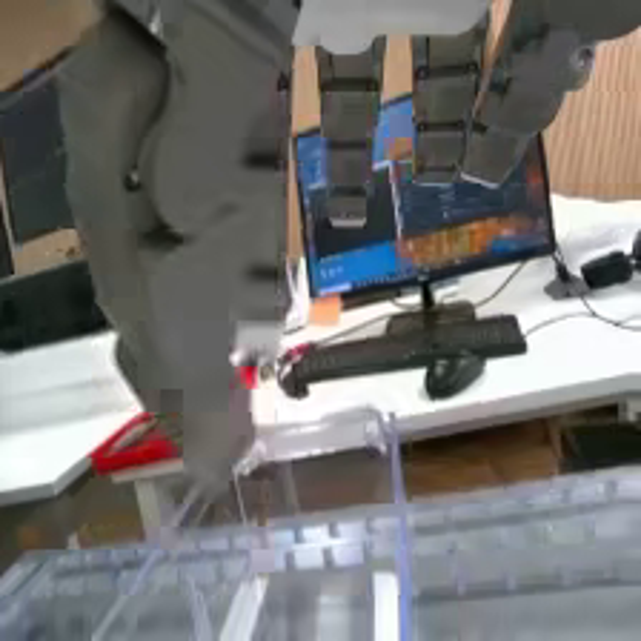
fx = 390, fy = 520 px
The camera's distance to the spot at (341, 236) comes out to 93.8 cm.
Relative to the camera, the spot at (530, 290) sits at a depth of 97.0 cm.
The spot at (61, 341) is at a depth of 96.3 cm.
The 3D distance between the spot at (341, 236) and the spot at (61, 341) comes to 71.9 cm.
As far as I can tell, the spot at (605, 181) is 214.9 cm from the camera.
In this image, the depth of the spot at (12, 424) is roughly 98.8 cm.
